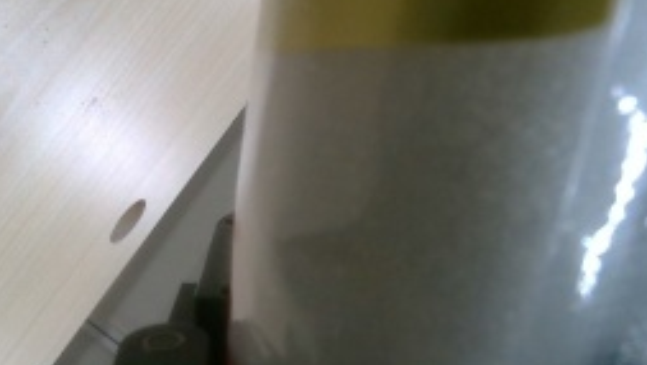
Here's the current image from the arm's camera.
<question>Tell me if pixel <507, 70> is farther away than pixel <67, 8>.
A: Yes
B: No</question>
<answer>B</answer>
<question>Tell me if pixel <34, 103> is farther away than pixel <415, 230>.
A: No
B: Yes</question>
<answer>B</answer>
<question>Tell me if pixel <16, 162> is farther away than pixel <159, 190>.
A: No
B: Yes</question>
<answer>A</answer>
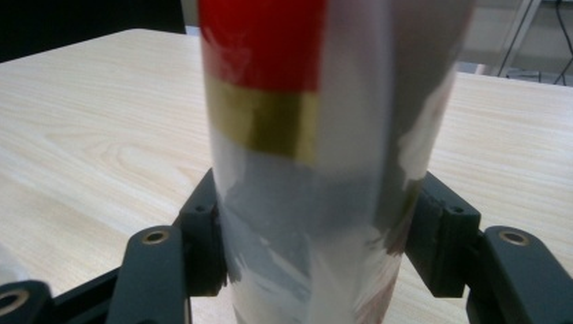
<question>Tell me if pixel <90, 157> is farther away than pixel <549, 29>.
A: No
B: Yes</question>
<answer>A</answer>
<question>Tell me if pixel <201, 226> is farther away than pixel <553, 64>.
A: No
B: Yes</question>
<answer>A</answer>
